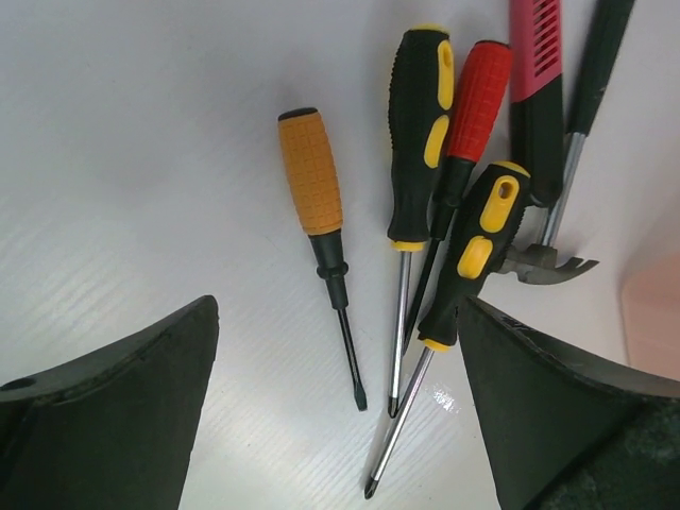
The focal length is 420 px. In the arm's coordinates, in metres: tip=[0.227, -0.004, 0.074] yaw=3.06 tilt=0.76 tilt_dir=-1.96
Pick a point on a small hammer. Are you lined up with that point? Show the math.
Small hammer: pixel (553, 260)
Where the gripper would land, going straight down: (304, 274)
Error right in the image ≈ 0.140 m
Error up in the image ≈ 0.001 m
Image right, in the arm's axes = (cos(yaw), sin(yaw)) = (cos(3.06), sin(3.06)) = (-0.997, 0.082)
Image up, in the arm's axes = (-sin(yaw), cos(yaw)) = (-0.082, -0.997)
Move = error right × image right + error up × image up = 0.140 × (-0.997, 0.082) + 0.001 × (-0.082, -0.997) = (-0.140, 0.010) m
New position = tip + move = (0.227, -0.004) + (-0.140, 0.010) = (0.087, 0.006) m
Distance to move = √((-0.140)² + 0.010²) = 0.140 m
Lined up (within 0.02 m)? 0.140 ≥ 0.02, so no
